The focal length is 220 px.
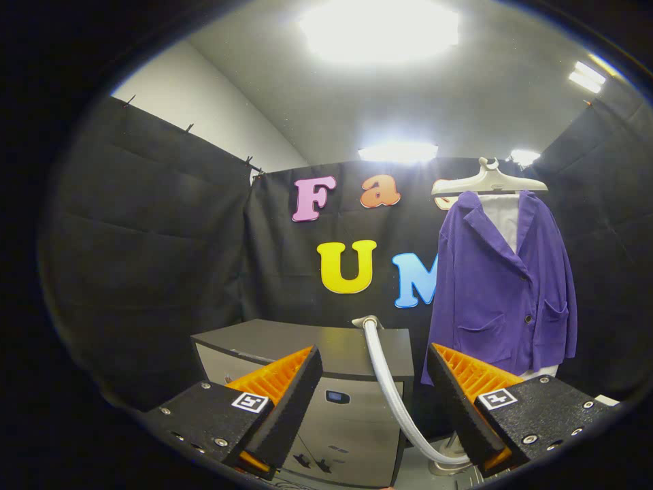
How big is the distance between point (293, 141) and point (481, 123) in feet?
8.429

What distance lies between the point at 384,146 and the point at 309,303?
2930 mm

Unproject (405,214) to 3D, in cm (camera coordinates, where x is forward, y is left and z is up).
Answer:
(108.3, -40.1, 18.7)

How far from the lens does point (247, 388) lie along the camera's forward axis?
0.086 m

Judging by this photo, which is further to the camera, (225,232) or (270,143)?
(270,143)

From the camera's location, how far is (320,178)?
1307 mm

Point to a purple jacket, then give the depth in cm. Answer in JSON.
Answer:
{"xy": [505, 286], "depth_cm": 38.9}

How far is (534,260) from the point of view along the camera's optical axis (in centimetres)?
36.2

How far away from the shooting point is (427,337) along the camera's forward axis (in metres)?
0.825

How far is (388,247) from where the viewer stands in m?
1.060

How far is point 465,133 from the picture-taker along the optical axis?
2.253 metres

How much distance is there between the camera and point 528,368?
0.929ft

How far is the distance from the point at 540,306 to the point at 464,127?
2952 mm

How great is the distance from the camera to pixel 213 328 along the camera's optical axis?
3.145ft

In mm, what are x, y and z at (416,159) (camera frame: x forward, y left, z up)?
(1179, -518, 605)

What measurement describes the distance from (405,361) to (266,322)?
485mm

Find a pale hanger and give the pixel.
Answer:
(488,182)

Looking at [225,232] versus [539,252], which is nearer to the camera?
[539,252]

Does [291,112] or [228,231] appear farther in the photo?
[291,112]
